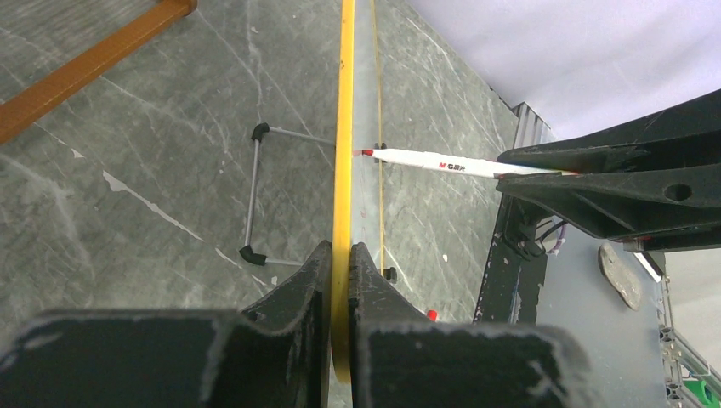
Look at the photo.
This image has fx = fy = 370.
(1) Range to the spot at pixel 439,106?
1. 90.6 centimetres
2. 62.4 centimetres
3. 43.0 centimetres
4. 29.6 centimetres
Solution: 2. 62.4 centimetres
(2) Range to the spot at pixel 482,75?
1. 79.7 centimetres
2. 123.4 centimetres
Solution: 1. 79.7 centimetres
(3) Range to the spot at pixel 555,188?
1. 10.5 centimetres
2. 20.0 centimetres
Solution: 2. 20.0 centimetres
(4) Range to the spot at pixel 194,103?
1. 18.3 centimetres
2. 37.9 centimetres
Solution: 2. 37.9 centimetres
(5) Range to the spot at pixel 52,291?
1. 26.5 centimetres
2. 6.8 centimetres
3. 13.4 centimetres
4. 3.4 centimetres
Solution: 1. 26.5 centimetres
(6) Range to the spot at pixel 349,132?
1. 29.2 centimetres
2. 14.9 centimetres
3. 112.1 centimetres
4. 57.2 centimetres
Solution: 2. 14.9 centimetres
